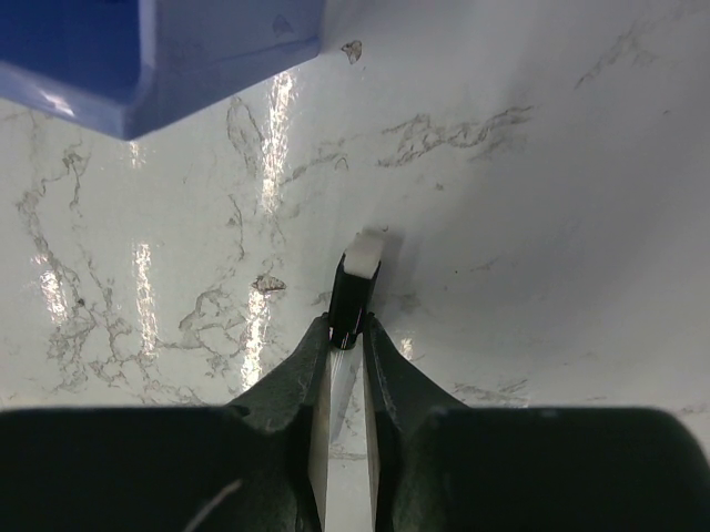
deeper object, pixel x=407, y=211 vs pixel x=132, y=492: pixel x=407, y=211
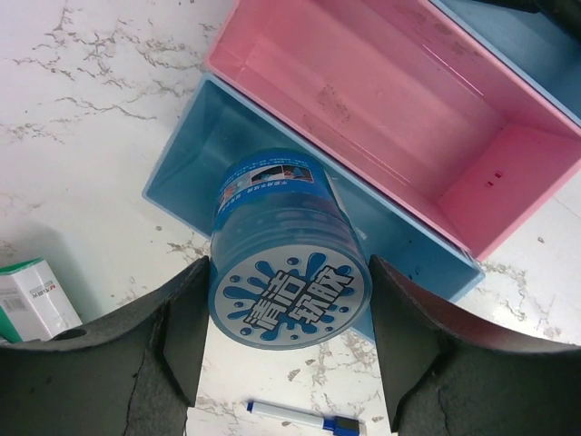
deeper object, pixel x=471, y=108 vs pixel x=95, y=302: pixel x=95, y=302
